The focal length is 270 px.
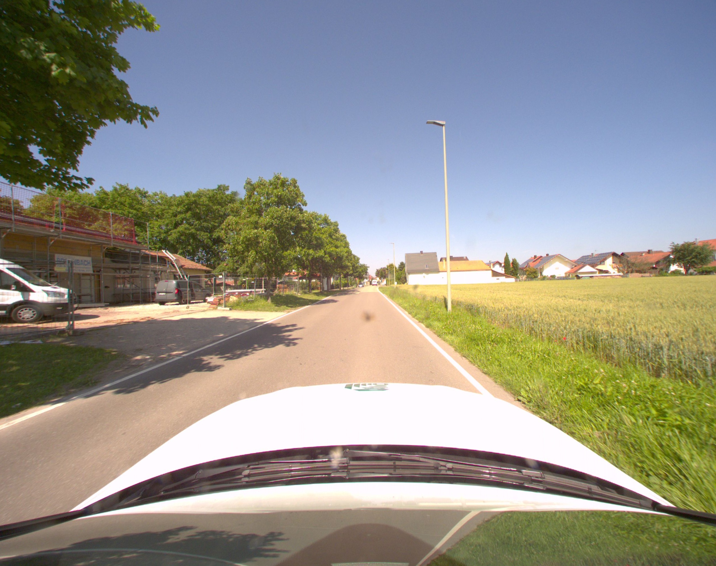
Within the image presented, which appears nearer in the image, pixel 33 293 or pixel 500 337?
pixel 500 337

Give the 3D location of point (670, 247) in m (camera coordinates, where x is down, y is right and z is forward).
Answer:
(-10.06, 91.64, 79.81)

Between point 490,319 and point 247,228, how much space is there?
14.2 metres

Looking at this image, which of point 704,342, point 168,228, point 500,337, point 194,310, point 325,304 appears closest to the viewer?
point 704,342

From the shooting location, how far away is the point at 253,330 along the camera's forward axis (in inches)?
355

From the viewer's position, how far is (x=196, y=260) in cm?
3765

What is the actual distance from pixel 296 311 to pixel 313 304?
14.6 ft

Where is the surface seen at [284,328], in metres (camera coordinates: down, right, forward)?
(1.60, -2.72, 9.29)

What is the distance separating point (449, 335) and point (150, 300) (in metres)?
26.1

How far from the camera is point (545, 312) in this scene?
7072 millimetres

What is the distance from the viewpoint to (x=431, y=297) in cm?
1895

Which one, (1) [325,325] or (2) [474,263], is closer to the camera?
(1) [325,325]

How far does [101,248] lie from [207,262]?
70.1 feet

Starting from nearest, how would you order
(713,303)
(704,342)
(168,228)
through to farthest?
(704,342) → (713,303) → (168,228)

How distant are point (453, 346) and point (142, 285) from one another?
28929 mm

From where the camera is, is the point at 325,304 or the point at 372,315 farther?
the point at 325,304

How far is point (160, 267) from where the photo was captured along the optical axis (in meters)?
26.8

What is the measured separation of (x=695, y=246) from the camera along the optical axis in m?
73.8

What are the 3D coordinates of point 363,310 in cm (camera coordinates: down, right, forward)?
(153, 2, 1445)

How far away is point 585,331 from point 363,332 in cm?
520

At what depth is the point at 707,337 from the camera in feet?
12.1

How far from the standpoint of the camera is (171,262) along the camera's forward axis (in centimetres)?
2807

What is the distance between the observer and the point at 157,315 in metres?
12.7
